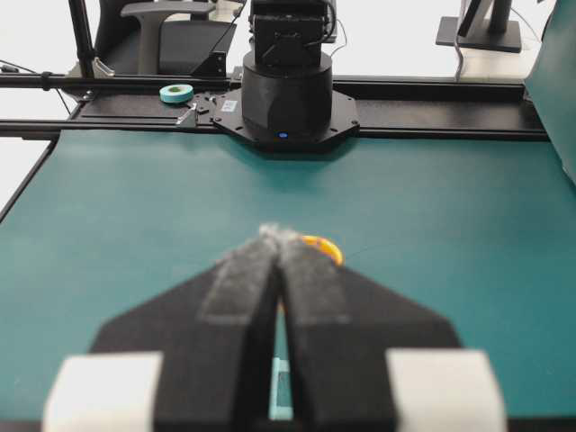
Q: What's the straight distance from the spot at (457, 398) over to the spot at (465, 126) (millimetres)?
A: about 853 mm
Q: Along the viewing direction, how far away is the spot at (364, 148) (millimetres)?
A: about 818 mm
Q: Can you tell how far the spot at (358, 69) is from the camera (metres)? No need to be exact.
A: about 1.05 m
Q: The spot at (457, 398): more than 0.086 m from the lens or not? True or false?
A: false
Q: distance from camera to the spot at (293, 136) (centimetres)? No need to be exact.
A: about 80 cm
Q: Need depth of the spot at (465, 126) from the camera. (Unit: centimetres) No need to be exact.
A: about 86 cm
